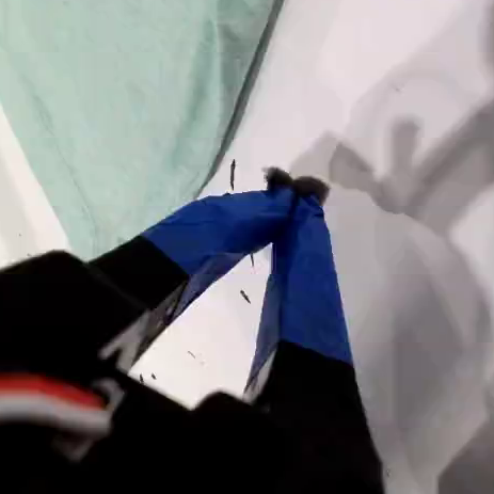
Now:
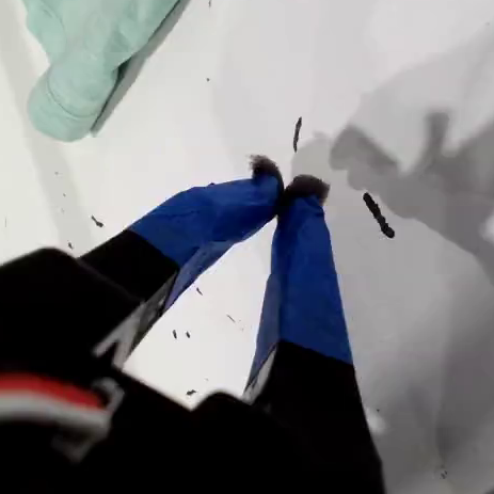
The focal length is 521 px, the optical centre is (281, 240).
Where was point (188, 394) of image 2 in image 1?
hidden
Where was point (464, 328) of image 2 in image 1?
[393, 323]
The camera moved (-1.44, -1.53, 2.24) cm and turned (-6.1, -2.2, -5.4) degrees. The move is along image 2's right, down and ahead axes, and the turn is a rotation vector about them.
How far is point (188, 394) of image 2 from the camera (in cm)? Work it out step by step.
Same point in image 1: hidden, so can't triangulate
Estimated depth ≈ 29.2 cm
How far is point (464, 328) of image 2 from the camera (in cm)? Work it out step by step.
Same point in image 1: (393, 323)
Lens distortion: small
Without the rotation = (393, 323) rotated by (6.1, 2.2, 5.4) degrees = (407, 278)
Disparity in x = 407 - 464 = -57 px
Pixels from centre = 407 - 281 = 126 px
Depth = (focal length × move right - pixels from centre × move ahead) / disparity = (521 × (-1.44) - 126 × 2.24) / (-57) = (-750.24 - 282.24) / (-57) = -1032.48 / (-57) = 18.1 cm
